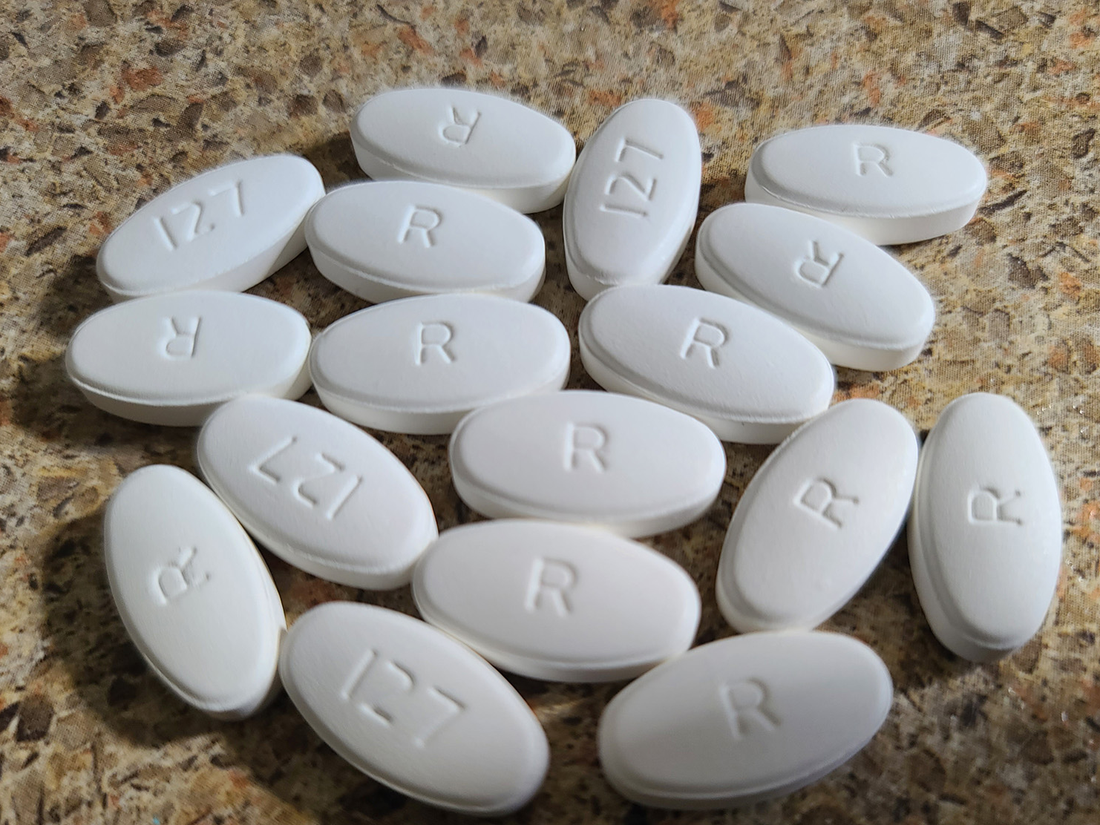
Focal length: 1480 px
[request] Please work out how wide the white medication tablet at (742, 720) is. (in inches)
[reply] 0.4 inches
[request] What is the length of the white medication tablet at (742, 720) at its widest or tallest, whichever is longer? (in inches)
[reply] 0.7 inches
